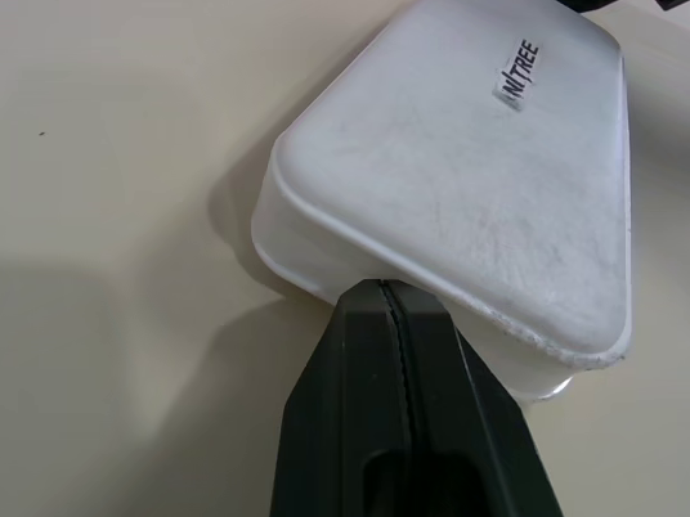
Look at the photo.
Please tell me the depth of the surface at x=210, y=326 as seen from the camera.
about 10.7 cm
For the log: distance between the surface at x=435, y=265 and the surface at x=210, y=326?
about 4.9 cm
Tell me how far into the scene the surface at x=390, y=54 sits, measured from the camera.
about 13.0 cm
dist the surface at x=197, y=301 to the surface at x=390, y=54?
about 7.9 cm
Check: the surface at x=565, y=380 nearer than 20 cm to camera?
yes
Pick the farther one: the surface at x=197, y=301 or the surface at x=386, y=335.
the surface at x=197, y=301
closer one? the surface at x=435, y=265 / the surface at x=511, y=89
the surface at x=435, y=265
Compute the norm of the vector from the surface at x=511, y=89 to the surface at x=386, y=335.
about 9.8 cm
